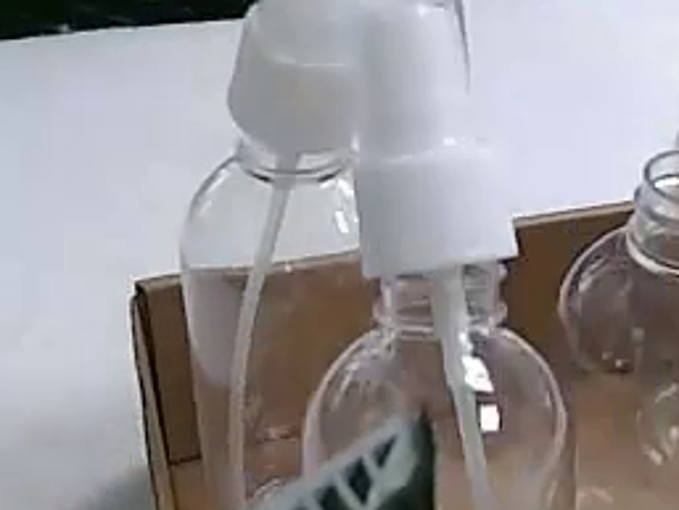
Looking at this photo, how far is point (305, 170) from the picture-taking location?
0.18 m

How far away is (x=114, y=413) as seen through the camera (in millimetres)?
305

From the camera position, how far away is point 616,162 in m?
0.38

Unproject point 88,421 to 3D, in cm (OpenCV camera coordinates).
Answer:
(-5.9, 3.9, 30.2)

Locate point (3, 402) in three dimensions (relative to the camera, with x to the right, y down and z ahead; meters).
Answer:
(-0.080, 0.035, 0.307)

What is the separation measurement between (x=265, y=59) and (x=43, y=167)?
21.3 centimetres

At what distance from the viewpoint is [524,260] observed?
0.910 feet

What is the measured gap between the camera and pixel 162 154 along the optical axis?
15.09 inches

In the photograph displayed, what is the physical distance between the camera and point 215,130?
0.39m

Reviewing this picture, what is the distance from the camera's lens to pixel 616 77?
1.374 feet

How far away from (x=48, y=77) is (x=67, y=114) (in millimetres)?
23

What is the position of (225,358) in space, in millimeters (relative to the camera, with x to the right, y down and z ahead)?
(-18, 17, 201)

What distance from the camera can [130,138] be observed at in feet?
1.28

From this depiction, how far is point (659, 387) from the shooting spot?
0.20 meters
